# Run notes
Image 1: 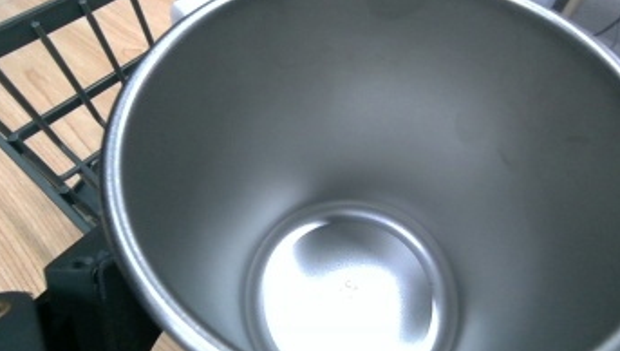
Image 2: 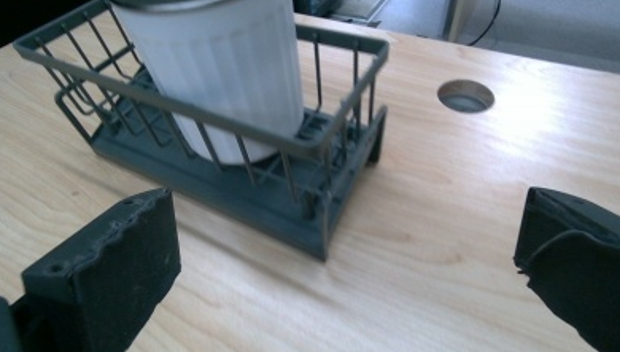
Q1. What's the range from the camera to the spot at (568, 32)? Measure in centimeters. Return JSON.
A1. {"answer_cm": 151.9}

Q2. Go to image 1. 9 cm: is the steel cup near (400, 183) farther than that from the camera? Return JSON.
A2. {"answer": true}

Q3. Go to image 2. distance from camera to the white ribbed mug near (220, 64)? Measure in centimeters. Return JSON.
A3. {"answer_cm": 16.0}

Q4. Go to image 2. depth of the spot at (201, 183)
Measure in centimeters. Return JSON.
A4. {"answer_cm": 25.2}

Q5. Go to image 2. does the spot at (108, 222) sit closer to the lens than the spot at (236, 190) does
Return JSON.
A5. {"answer": true}

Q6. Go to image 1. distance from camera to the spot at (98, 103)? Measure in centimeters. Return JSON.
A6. {"answer_cm": 26.2}

